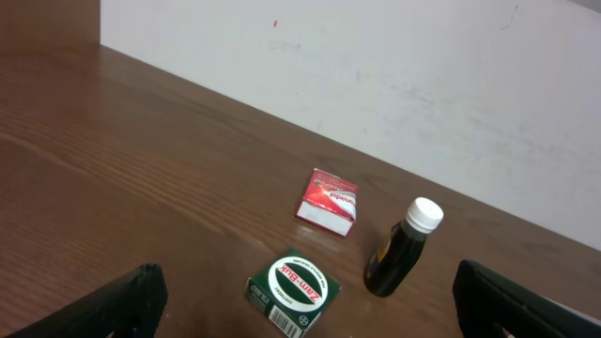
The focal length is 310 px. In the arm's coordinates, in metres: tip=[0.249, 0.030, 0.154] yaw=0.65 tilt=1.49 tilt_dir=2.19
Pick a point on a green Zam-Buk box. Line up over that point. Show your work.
Green Zam-Buk box: at (291, 291)
Spot straight below the gripper: below the picture
Gap right in the picture ≈ 0.040 m
Gap up in the picture ≈ 0.103 m
Picture right, in the arm's axes = (cos(yaw), sin(yaw)) = (cos(0.65), sin(0.65)) = (0.796, 0.605)
Picture up, in the arm's axes = (-sin(yaw), cos(yaw)) = (-0.605, 0.796)
Move = gap right × picture right + gap up × picture up = 0.040 × (0.796, 0.605) + 0.103 × (-0.605, 0.796) = (-0.030, 0.106) m
Target = tip + move = (0.249, 0.030) + (-0.030, 0.106) = (0.219, 0.136) m
Length of the move = √((-0.030)² + 0.106²) = 0.110 m
Lined up before moving (within 0.02 m)? 0.110 ≥ 0.02, so no
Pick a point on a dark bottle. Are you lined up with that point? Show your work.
Dark bottle: at (391, 263)
Spot straight below the gripper: below the picture
Gap right in the picture ≈ 0.136 m
Gap up in the picture ≈ 0.147 m
Picture right, in the arm's axes = (cos(yaw), sin(yaw)) = (cos(0.65), sin(0.65)) = (0.796, 0.605)
Picture up, in the arm's axes = (-sin(yaw), cos(yaw)) = (-0.605, 0.796)
Move = gap right × picture right + gap up × picture up = 0.136 × (0.796, 0.605) + 0.147 × (-0.605, 0.796) = (0.019, 0.199) m
Target = tip + move = (0.249, 0.030) + (0.019, 0.199) = (0.268, 0.229) m
Length of the move = √(0.019² + 0.199²) = 0.200 m
Lined up (within 0.02 m)? 0.200 ≥ 0.02, so no
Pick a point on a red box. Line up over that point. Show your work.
Red box: at (329, 205)
Spot straight below the gripper: below the picture
Gap right in the picture ≈ 0.080 m
Gap up in the picture ≈ 0.231 m
Picture right, in the arm's axes = (cos(yaw), sin(yaw)) = (cos(0.65), sin(0.65)) = (0.796, 0.605)
Picture up, in the arm's axes = (-sin(yaw), cos(yaw)) = (-0.605, 0.796)
Move = gap right × picture right + gap up × picture up = 0.080 × (0.796, 0.605) + 0.231 × (-0.605, 0.796) = (-0.076, 0.232) m
Target = tip + move = (0.249, 0.030) + (-0.076, 0.232) = (0.173, 0.262) m
Length of the move = √((-0.076)² + 0.232²) = 0.244 m
Lined up before moving (within 0.02 m)? 0.244 ≥ 0.02, so no
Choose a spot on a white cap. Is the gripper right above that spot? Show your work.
White cap: at (424, 211)
Spot straight below the gripper: below the picture
Gap right in the picture ≈ 0.137 m
Gap up in the picture ≈ 0.154 m
Picture right, in the arm's axes = (cos(yaw), sin(yaw)) = (cos(0.65), sin(0.65)) = (0.796, 0.605)
Picture up, in the arm's axes = (-sin(yaw), cos(yaw)) = (-0.605, 0.796)
Move = gap right × picture right + gap up × picture up = 0.137 × (0.796, 0.605) + 0.154 × (-0.605, 0.796) = (0.016, 0.205) m
Target = tip + move = (0.249, 0.030) + (0.016, 0.205) = (0.265, 0.235) m
Length of the move = √(0.016² + 0.205²) = 0.206 m
Lined up (within 0.02 m)? 0.206 ≥ 0.02, so no
